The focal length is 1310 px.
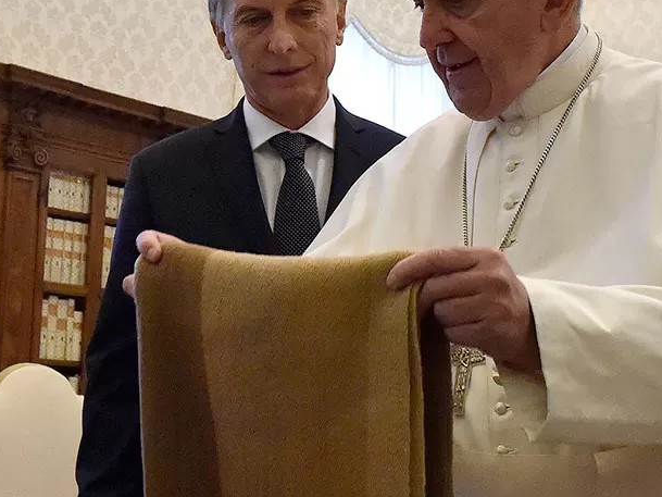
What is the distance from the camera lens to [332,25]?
2106 mm

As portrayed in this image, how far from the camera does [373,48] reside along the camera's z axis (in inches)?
440

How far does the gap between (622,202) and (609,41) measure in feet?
38.4

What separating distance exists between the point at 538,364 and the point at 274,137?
3.17 ft

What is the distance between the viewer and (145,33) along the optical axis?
9.09 meters

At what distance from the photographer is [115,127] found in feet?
26.9

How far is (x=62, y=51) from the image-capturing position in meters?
8.48

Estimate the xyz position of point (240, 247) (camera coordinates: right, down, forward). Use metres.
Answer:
(-0.14, 0.00, 2.03)

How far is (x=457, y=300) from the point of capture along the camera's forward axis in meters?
1.12

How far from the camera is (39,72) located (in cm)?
753

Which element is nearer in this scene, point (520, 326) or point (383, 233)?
point (520, 326)

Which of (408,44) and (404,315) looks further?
(408,44)

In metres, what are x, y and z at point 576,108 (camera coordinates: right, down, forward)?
(0.31, -0.18, 1.70)

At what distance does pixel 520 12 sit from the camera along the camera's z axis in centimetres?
159

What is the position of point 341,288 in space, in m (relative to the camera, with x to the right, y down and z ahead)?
(0.01, 0.03, 1.13)

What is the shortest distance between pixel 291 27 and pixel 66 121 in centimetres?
607

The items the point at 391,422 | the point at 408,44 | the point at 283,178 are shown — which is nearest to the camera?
the point at 391,422

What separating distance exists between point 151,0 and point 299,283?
8.29 m

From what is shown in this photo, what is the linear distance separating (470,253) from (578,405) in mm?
201

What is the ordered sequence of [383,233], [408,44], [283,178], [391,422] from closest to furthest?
[391,422] → [383,233] → [283,178] → [408,44]

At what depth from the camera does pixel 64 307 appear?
26.0 ft

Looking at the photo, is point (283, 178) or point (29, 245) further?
point (29, 245)

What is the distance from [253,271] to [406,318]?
0.52ft
